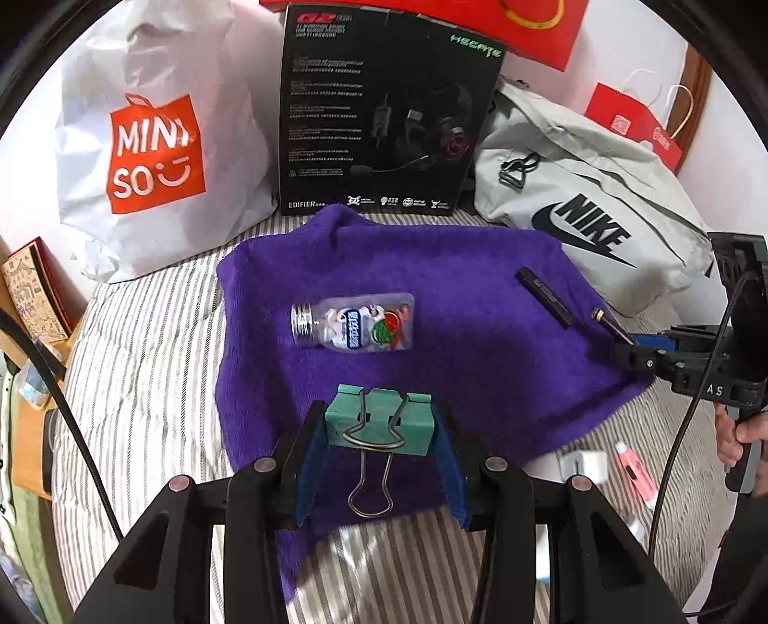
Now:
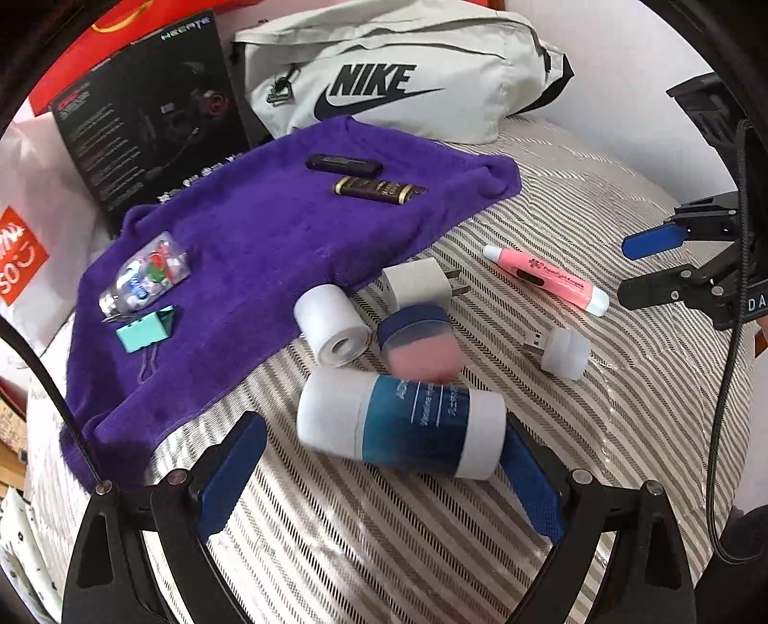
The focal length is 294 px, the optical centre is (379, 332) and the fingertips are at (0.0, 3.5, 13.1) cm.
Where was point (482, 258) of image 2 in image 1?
[613, 448]
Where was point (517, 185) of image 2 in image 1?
[646, 387]
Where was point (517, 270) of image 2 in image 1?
[627, 465]
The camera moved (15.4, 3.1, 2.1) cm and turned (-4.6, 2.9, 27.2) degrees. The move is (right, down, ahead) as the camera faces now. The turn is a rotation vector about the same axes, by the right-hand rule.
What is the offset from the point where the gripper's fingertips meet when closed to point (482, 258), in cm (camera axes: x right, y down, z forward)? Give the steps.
In image 1: (613, 448)
Lens distortion: too large to triangulate
Depth ≈ 18.2 cm
Right of the camera ≈ 6.8 cm
Down from the camera ≈ -4.9 cm
From the fingertips = (right, down, depth) - fingertips = (6.8, -4.9, 18.2) - (0.0, 3.5, 13.1) = (6.8, -8.4, 5.1) cm
Is that point where the fingertips would close? no
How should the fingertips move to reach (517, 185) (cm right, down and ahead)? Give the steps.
In image 1: (646, 387)
Lens distortion: too large to triangulate
Depth ≈ 21.3 cm
Right of the camera ≈ 12.0 cm
Down from the camera ≈ -12.8 cm
From the fingertips = (right, down, depth) - fingertips = (12.0, -12.8, 21.3) - (0.0, 3.5, 13.1) = (12.0, -16.3, 8.2) cm
Is that point where the fingertips would close? no
